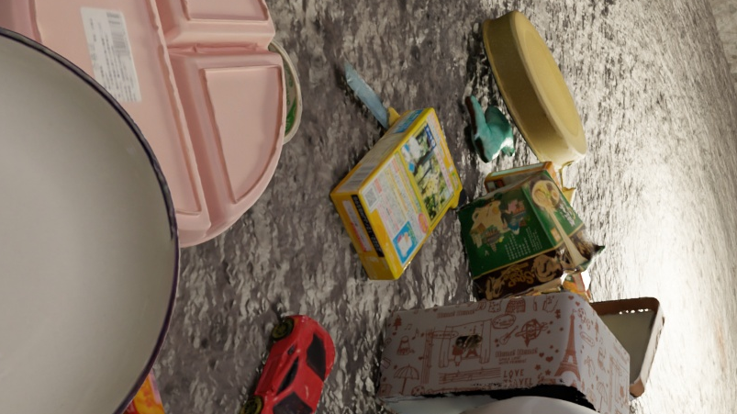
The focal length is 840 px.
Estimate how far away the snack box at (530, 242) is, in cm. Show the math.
Edge pixels: (476, 298), (603, 246)
True span across the view ≈ 14.1 cm
Span in the image = √((603 − 476)² + (298 − 246)²) = 137 px
Distance from the camera = focal length × true span ÷ span in the image = 840 × 14.1 ÷ 137 = 86.5 cm
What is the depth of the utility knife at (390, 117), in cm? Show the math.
Edge pixels: (341, 69), (464, 193)
True span across the view ≈ 16.0 cm
Span in the image = √((464 − 341)² + (193 − 69)²) = 175 px
Distance from the camera = focal length × true span ÷ span in the image = 840 × 16.0 ÷ 175 = 76.8 cm
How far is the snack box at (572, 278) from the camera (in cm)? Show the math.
Edge pixels: (519, 166), (588, 299)
True span across the view ≈ 16.6 cm
Span in the image = √((588 − 519)² + (299 − 166)²) = 150 px
Distance from the camera = focal length × true span ÷ span in the image = 840 × 16.6 ÷ 150 = 93.0 cm
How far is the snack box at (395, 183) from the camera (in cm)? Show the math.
Edge pixels: (432, 108), (370, 279)
True span across the view ≈ 15.3 cm
Span in the image = √((432 − 370)² + (279 − 108)²) = 182 px
Distance from the camera = focal length × true span ÷ span in the image = 840 × 15.3 ÷ 182 = 70.6 cm
